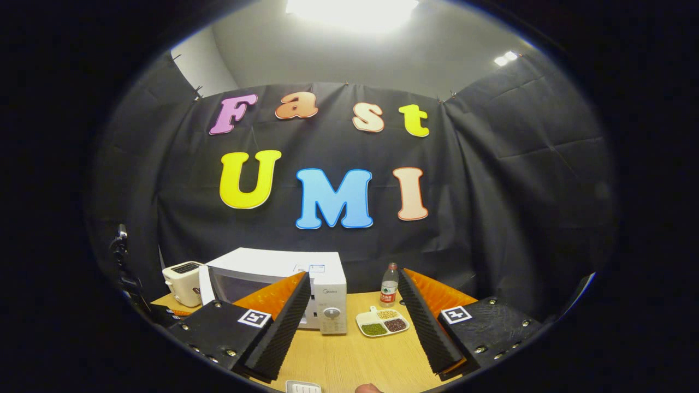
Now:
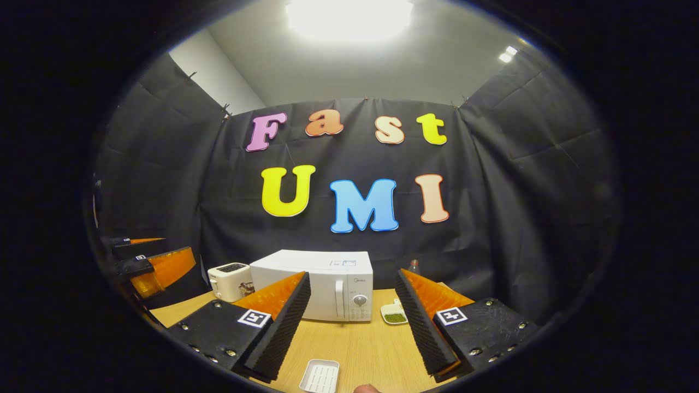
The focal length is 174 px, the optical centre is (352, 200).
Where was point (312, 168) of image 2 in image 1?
[278, 154]
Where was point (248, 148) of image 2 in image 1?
[211, 131]
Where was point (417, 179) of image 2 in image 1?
[395, 172]
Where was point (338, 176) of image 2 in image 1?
[306, 164]
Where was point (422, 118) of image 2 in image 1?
[405, 109]
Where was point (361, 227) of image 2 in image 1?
[331, 223]
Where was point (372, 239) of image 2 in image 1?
[343, 237]
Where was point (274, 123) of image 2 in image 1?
[243, 105]
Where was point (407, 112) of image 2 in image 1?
[389, 101]
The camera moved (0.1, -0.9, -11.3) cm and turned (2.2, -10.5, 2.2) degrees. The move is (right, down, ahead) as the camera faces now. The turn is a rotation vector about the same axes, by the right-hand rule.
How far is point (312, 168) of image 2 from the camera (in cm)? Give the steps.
Match in image 1: (278, 154)
Lens distortion: too large to triangulate
Estimated depth ≈ 92.1 cm
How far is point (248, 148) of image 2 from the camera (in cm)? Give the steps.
Match in image 1: (211, 131)
Lens distortion: too large to triangulate
Estimated depth ≈ 93.8 cm
